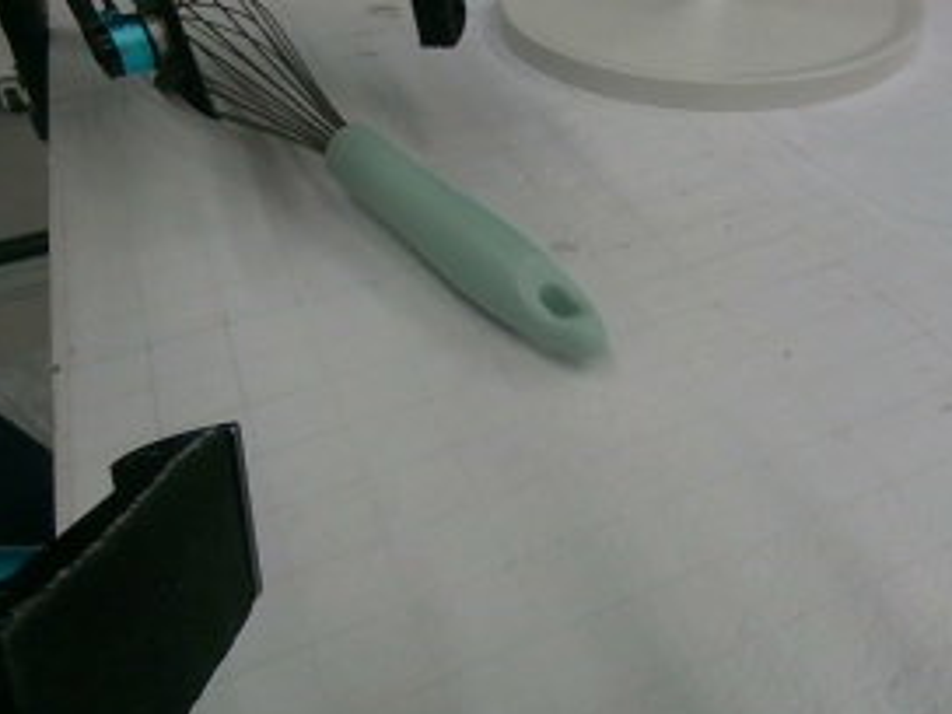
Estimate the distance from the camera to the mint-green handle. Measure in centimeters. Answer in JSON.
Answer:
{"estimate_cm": 22.6}
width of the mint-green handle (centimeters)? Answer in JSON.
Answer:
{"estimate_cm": 2.3}
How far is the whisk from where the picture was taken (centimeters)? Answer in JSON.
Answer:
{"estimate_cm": 23.5}
